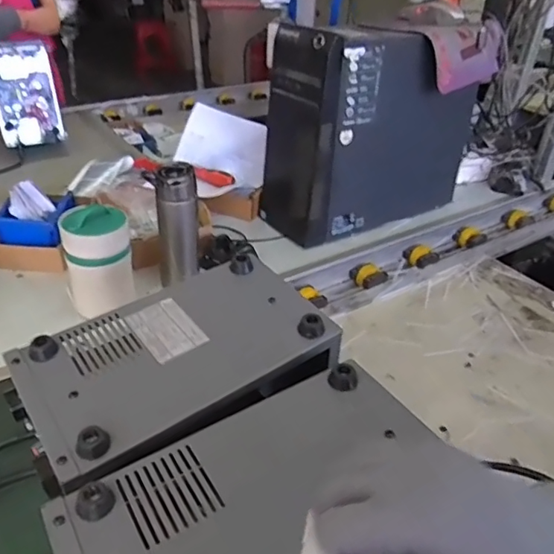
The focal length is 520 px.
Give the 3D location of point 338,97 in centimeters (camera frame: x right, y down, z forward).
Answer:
(10.3, -30.2, 89.2)

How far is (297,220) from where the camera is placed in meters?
1.017

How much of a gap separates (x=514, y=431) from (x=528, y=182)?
747 millimetres

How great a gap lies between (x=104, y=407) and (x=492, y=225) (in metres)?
1.081

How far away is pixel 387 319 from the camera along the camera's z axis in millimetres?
978

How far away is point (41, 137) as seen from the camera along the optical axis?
1380 millimetres

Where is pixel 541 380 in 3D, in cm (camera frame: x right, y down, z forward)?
(41.7, 16.4, 84.5)

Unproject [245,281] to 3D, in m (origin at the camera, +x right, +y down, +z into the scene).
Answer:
(-0.036, 0.005, 0.578)

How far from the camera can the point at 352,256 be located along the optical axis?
1043 millimetres

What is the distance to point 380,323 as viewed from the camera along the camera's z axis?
3.180 ft

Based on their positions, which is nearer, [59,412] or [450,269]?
[59,412]

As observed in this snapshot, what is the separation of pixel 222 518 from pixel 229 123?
0.976 meters

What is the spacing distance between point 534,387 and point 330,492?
2.316 feet

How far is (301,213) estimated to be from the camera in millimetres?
995

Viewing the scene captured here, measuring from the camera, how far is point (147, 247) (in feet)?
3.017

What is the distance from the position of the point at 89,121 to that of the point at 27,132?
0.370m

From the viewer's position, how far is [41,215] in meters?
0.921

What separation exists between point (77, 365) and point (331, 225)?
2.197 feet

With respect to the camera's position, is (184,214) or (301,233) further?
(301,233)

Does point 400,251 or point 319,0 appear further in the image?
point 319,0

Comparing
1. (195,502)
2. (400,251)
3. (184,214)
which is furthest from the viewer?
(400,251)

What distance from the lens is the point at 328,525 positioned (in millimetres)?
224

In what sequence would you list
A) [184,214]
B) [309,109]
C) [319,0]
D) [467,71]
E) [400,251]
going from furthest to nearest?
1. [319,0]
2. [400,251]
3. [467,71]
4. [309,109]
5. [184,214]
